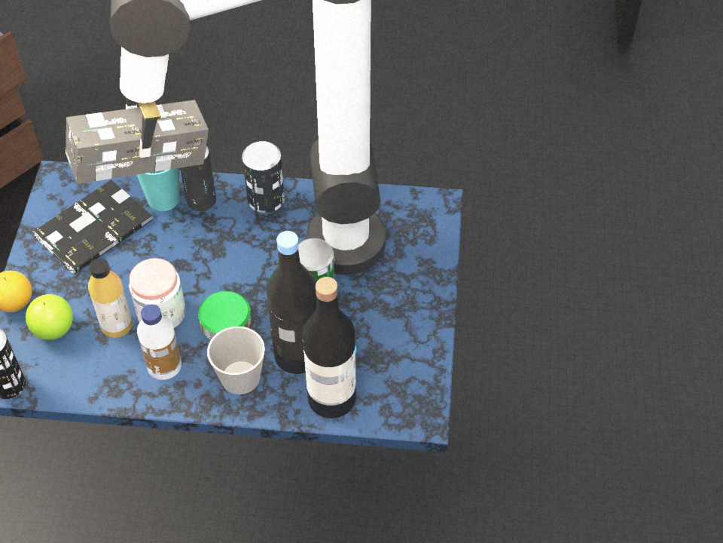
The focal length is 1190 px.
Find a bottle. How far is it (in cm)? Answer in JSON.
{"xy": [329, 354], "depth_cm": 170.8}
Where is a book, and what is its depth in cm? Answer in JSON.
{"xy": [93, 226], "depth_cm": 207.1}
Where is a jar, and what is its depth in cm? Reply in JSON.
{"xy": [157, 289], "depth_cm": 187.6}
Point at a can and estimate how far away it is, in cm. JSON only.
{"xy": [263, 176], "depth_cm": 202.0}
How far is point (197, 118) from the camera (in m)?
1.804
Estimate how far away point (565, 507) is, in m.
2.469
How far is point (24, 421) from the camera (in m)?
2.597
